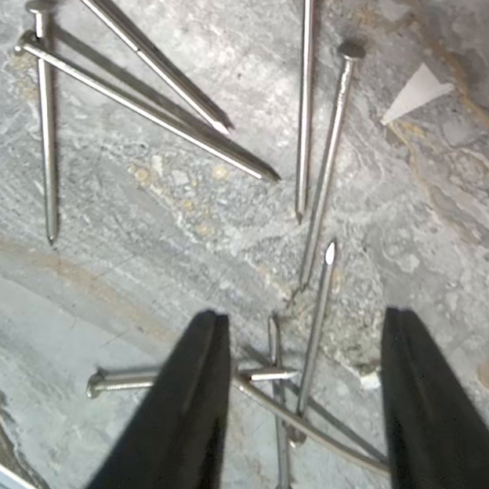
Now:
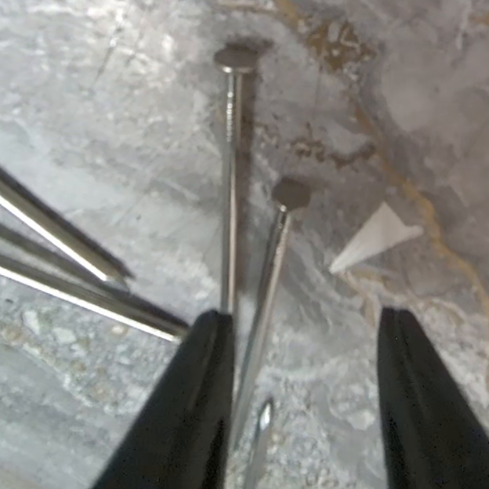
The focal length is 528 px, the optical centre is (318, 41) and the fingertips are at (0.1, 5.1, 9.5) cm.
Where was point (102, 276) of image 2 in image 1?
[210, 126]
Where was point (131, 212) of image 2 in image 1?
[234, 71]
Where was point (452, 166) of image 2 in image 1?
[474, 31]
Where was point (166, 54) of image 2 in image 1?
out of view
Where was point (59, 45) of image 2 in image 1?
out of view
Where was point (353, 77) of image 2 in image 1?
out of view
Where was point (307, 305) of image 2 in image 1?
[364, 153]
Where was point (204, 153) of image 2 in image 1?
[288, 21]
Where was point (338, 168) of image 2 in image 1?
[387, 33]
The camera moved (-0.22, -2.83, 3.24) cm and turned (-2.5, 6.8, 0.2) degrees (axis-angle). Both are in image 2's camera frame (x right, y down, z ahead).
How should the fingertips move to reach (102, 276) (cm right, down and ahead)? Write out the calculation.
Same point in image 1: (210, 126)
Lens distortion: small
With the camera's turn undone = (210, 126) rotated by (2.5, -6.8, -0.2) degrees = (144, 105)
Disparity in y = 105 - 276 = -171 px
Pixels from centre = 105 - 41 = 64 px
Depth = (focal length * move down - pixels from centre * move ahead) / disparity = (528 * (-2.83) - 64 * 3.24) / (-171) = (-1494.24 - 207.36) / (-171) = -1701.6 / (-171) = 10.0 cm
Right of the camera ≈ -4.1 cm
Down from the camera ≈ 4.1 cm
From the fingertips = (right, down, depth) - fingertips = (-4.1, 4.1, 10.0) - (0.1, 5.1, 9.5) = (-4.2, -1.0, 0.5) cm
Is that point where the fingertips would close? maybe
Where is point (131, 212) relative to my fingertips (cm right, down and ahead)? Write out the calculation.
Same point in image 1: (234, 71)
Lens distortion: small
With the camera's turn undone = (234, 71) rotated by (2.5, -6.8, -0.2) degrees = (168, 49)
Disparity in y = 49 - 212 = -163 px
Pixels from centre = 49 - 41 = 8 px
Depth = (focal length * move down - pixels from centre * move ahead) / disparity = (528 * (-2.83) - 8 * 3.24) / (-163) = (-1494.24 - 25.92) / (-163) = -1520.16 / (-163) = 9.3 cm
Right of the camera ≈ -3.3 cm
Down from the camera ≈ 2.8 cm
From the fingertips = (right, down, depth) - fingertips = (-3.3, 2.8, 9.3) - (0.1, 5.1, 9.5) = (-3.4, -2.3, -0.2) cm
Is that point where the fingertips would close? no
